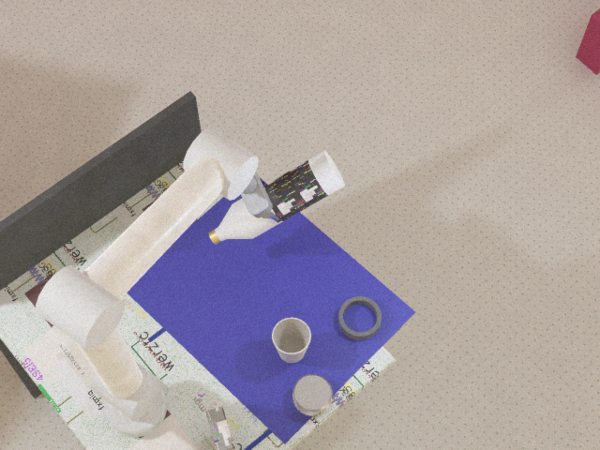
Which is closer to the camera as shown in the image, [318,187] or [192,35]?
[318,187]

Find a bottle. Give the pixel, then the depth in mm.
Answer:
(283,198), 2412 mm

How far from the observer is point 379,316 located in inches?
99.04

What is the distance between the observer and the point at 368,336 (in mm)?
2504

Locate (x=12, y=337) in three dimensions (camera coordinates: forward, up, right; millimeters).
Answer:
(2522, -249, -639)

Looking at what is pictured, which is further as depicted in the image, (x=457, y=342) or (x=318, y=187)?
(x=457, y=342)

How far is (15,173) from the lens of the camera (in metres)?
3.457

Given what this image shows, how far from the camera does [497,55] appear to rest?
364.7 cm

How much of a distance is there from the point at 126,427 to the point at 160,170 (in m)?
0.627

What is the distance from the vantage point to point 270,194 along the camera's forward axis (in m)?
2.420

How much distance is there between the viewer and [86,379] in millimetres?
2479

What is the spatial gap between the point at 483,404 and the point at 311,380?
86.1cm

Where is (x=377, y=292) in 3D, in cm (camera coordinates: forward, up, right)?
(256.7, -15.2, 17.5)

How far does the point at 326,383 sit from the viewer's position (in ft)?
7.989

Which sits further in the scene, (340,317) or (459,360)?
(459,360)

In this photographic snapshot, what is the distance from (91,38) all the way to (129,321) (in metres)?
1.433

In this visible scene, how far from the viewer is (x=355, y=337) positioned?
8.209 ft

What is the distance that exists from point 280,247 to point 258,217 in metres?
0.308
